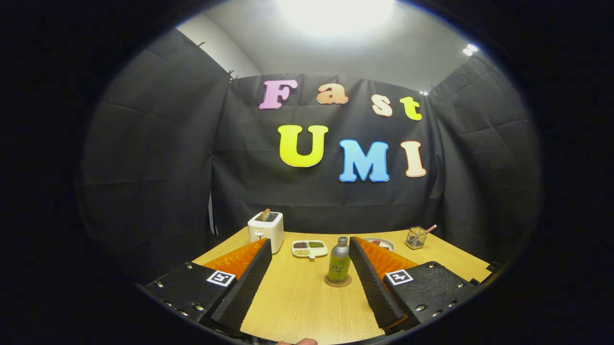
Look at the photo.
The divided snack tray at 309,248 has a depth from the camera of 63 centimeters.
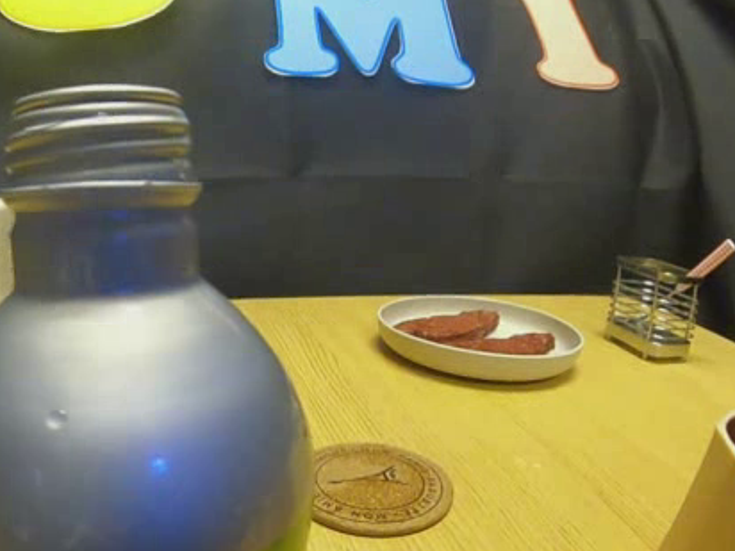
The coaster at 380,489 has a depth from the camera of 28 centimeters.
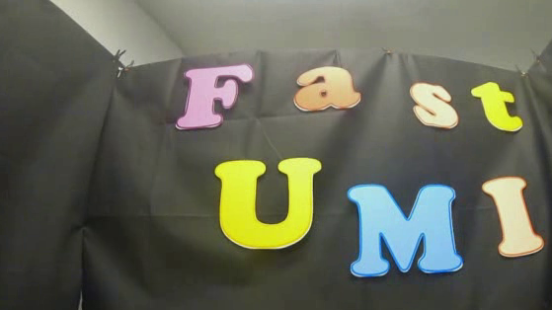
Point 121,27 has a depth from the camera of 183 centimeters.
